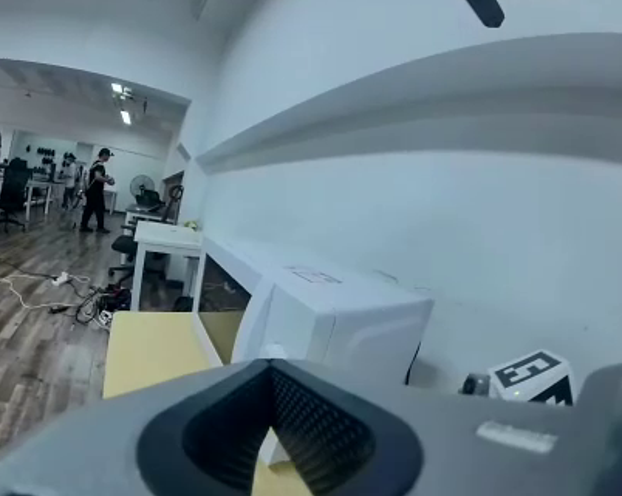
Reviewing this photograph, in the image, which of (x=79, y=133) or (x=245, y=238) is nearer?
(x=245, y=238)

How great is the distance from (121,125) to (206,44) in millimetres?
2805

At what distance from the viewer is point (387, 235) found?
656 millimetres

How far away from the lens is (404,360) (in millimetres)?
388

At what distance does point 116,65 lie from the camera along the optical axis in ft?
4.762

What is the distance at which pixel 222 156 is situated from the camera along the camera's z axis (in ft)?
6.067

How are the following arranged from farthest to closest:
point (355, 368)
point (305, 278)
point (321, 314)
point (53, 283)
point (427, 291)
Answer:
1. point (53, 283)
2. point (427, 291)
3. point (305, 278)
4. point (355, 368)
5. point (321, 314)

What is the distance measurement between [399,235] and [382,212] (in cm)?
8.9

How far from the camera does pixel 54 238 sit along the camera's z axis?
2.114 m

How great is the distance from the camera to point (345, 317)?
0.242 m

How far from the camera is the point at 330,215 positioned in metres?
0.833

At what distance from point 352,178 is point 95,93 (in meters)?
5.296

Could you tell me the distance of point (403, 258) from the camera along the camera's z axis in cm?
61.3

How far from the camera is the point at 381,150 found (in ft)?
2.274

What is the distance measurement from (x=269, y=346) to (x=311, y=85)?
829mm

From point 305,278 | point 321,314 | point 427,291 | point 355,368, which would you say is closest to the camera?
point 321,314

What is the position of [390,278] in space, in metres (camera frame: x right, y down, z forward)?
(0.215, 0.082, 0.629)

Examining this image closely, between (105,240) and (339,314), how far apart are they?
155.91 inches

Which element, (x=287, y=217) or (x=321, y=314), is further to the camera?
(x=287, y=217)

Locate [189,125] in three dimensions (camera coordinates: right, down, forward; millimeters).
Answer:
(-1241, -1324, 2084)

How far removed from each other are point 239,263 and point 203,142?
82.65 inches

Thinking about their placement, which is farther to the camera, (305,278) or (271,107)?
(271,107)

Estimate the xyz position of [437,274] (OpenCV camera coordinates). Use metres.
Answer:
(0.301, 0.061, 0.542)
